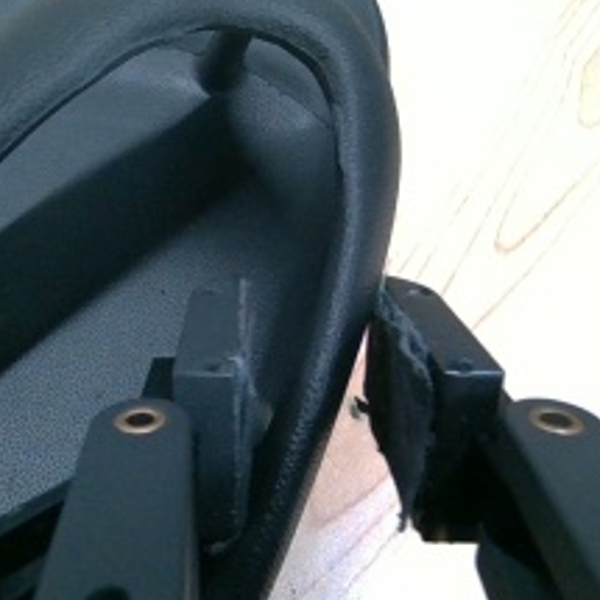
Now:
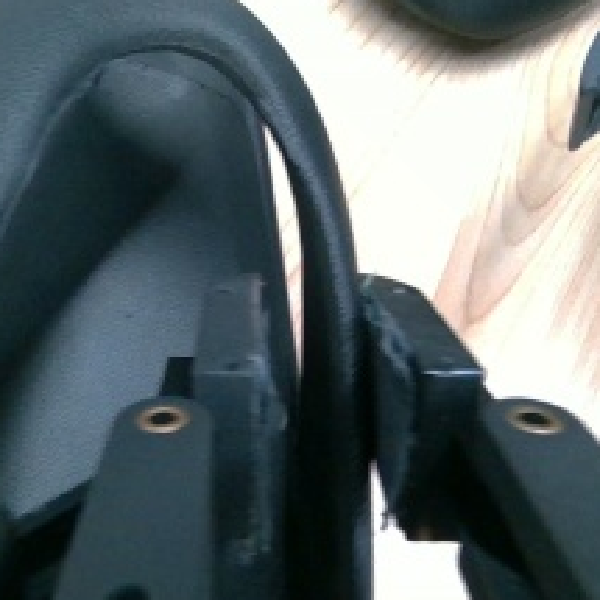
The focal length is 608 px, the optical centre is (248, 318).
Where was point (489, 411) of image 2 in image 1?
on the gripper
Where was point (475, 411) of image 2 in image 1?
on the gripper
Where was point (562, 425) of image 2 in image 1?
on the gripper
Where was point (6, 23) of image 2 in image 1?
out of view
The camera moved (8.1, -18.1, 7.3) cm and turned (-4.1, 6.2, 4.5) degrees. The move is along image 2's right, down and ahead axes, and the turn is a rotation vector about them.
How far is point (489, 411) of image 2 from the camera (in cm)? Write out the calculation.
In image 1: it moves with the camera, so can't triangulate
Depth ≈ 7.3 cm
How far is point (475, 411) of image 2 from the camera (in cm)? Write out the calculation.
In image 1: it moves with the camera, so can't triangulate
Depth ≈ 7.4 cm
